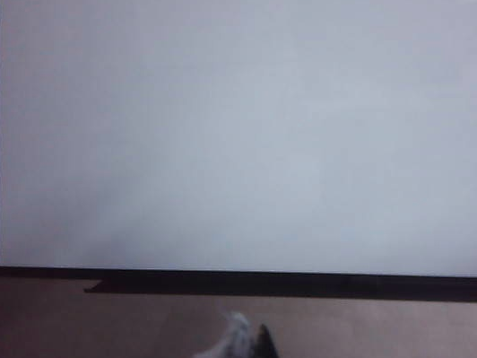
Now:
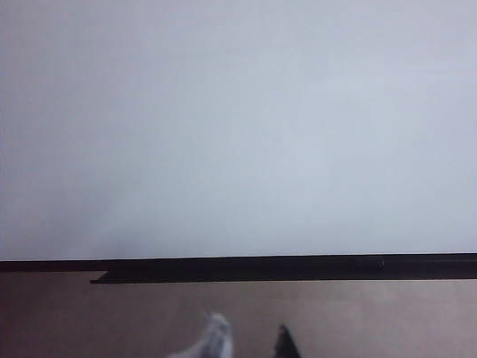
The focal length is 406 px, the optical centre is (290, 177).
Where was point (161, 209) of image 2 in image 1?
[158, 220]
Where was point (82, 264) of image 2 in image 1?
[75, 272]
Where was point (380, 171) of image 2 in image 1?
[376, 191]
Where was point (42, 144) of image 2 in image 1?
[43, 150]
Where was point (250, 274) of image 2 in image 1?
[243, 288]
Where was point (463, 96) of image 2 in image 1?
[458, 122]
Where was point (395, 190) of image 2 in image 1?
[390, 210]
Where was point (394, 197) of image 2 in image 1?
[389, 217]
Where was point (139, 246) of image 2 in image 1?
[133, 256]
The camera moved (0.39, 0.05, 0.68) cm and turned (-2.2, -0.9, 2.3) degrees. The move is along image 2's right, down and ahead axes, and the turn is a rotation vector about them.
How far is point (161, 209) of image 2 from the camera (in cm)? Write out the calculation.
Same point in image 1: (158, 220)
Lens distortion: small
Without the rotation = (158, 220) rotated by (2.2, 0.9, -2.3) degrees = (167, 209)
Parallax in x = 167 − 161 = 6 px, too small to triangulate
Estimated depth ≈ 47.6 cm
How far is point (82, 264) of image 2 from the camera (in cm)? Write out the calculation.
Same point in image 1: (75, 272)
Lens distortion: small
Without the rotation = (75, 272) rotated by (2.2, 0.9, -2.3) degrees = (88, 263)
Parallax in x = 88 − 82 = 6 px, too small to triangulate
Estimated depth ≈ 53.6 cm
